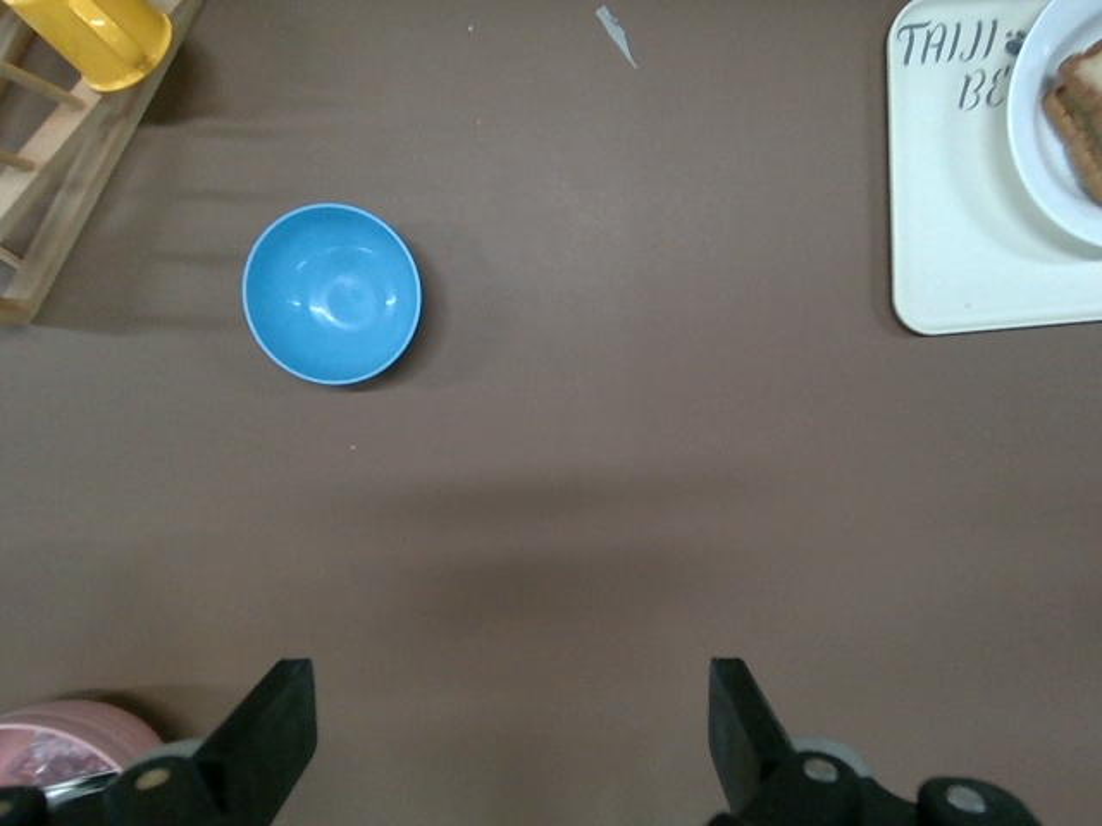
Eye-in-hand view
[request] Grasp planning: width of the blue bowl? Round it.
[reply] approx. 13 centimetres
